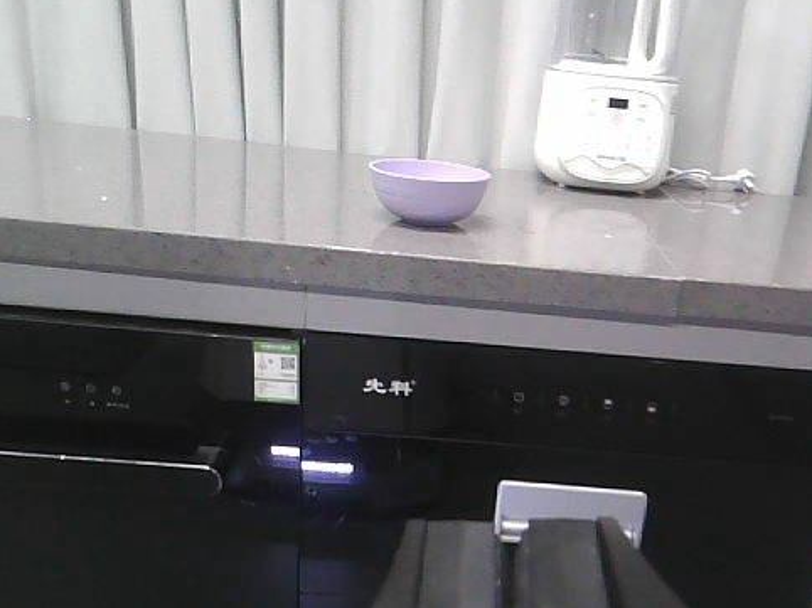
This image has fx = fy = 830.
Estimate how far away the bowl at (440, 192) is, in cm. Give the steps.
Real span: about 11.7 cm
Edges: (376, 192), (484, 192)
Apparent span = 484 - 376 = 108 px
Distance from the camera = focal length * real span / apparent span = 830 * 11.7 / 108 = 89.9 cm
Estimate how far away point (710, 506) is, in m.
0.93
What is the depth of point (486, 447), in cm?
89.8
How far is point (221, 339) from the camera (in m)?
0.84
